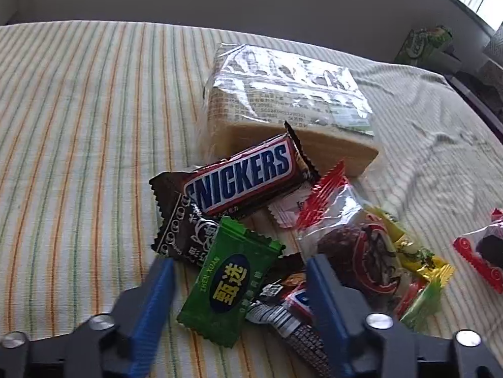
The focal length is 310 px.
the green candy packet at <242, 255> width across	2.2 centimeters
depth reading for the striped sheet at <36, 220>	11.8 centimeters
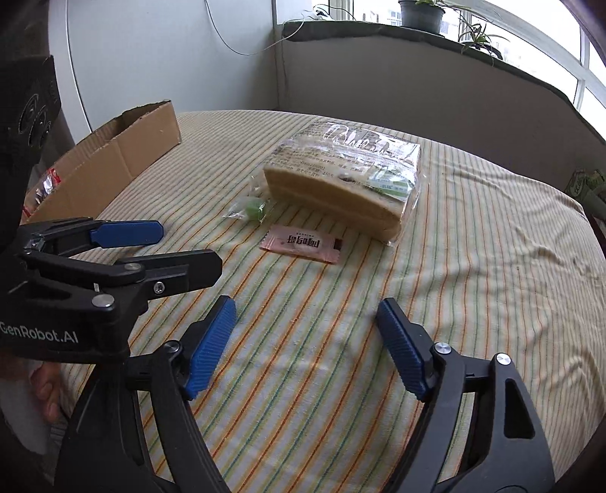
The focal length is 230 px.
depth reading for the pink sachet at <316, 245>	14.4 centimeters
